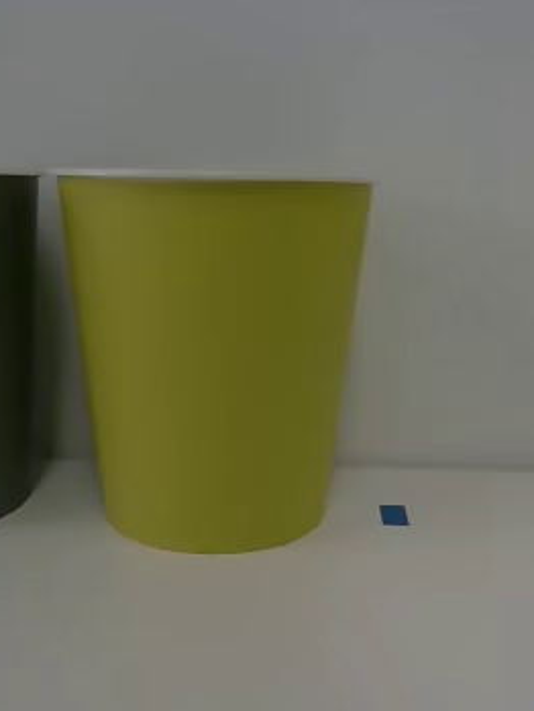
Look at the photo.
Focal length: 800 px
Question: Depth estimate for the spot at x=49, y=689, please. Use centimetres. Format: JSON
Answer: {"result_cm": 35.4}

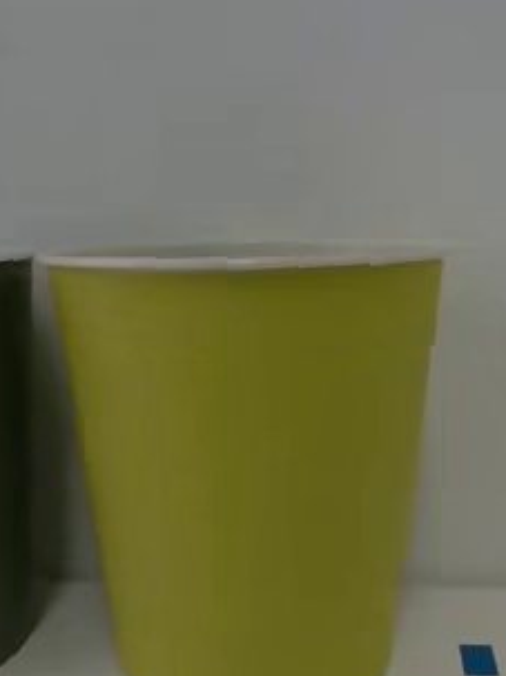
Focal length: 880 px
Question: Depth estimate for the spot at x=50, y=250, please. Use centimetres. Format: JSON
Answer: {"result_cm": 56.8}

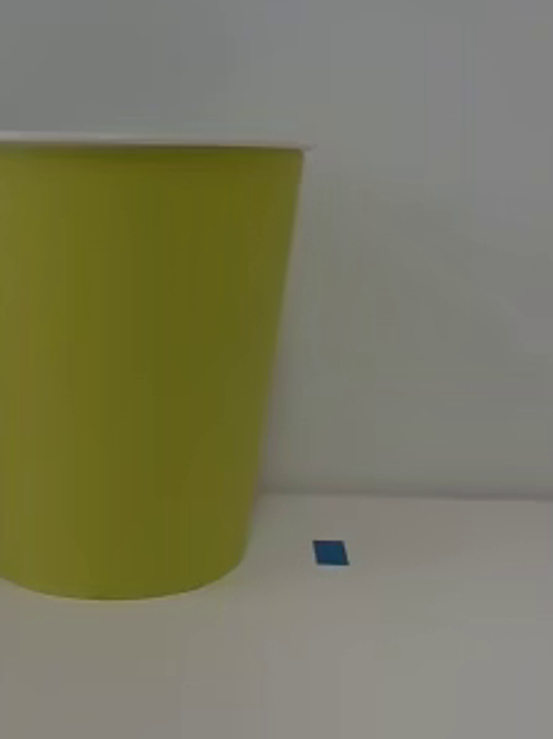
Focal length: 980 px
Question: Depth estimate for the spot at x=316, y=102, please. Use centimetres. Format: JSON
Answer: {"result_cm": 62.4}

